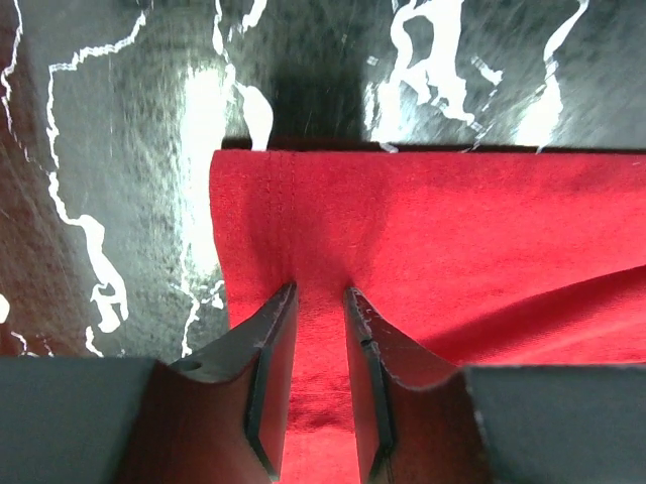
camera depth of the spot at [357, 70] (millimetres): 117
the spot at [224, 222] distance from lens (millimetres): 133
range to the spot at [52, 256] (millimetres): 142
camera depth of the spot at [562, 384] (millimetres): 33
